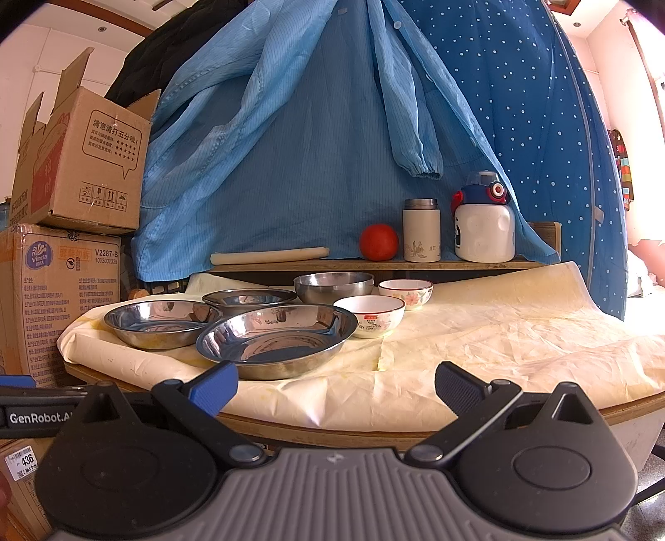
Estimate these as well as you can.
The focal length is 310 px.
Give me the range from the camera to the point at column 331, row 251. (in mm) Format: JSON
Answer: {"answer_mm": 606}
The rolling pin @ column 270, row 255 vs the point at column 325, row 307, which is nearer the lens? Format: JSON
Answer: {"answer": "point at column 325, row 307"}
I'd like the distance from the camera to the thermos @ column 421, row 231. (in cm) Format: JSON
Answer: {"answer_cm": 49.5}
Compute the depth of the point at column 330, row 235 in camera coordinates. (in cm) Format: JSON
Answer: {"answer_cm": 61.1}
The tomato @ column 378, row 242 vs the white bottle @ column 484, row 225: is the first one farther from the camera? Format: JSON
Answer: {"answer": true}
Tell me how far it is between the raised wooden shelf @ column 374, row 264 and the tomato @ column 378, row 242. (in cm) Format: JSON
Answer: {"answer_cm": 3.9}
